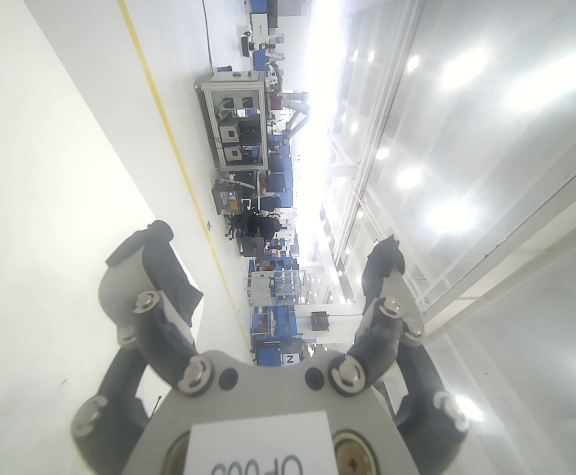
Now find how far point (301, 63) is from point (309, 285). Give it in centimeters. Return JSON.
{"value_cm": 748.6}
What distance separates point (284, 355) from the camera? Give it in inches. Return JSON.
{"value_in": 255.7}
